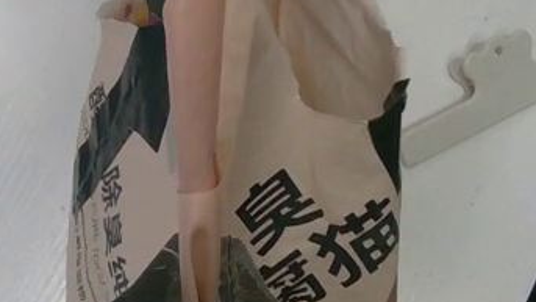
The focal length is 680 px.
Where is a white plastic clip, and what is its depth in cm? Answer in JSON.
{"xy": [510, 80], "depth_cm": 39.1}
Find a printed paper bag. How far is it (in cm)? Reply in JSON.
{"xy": [311, 53], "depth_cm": 19.4}
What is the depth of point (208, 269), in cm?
12.0
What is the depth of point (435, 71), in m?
0.396
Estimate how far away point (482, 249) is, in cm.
37.9
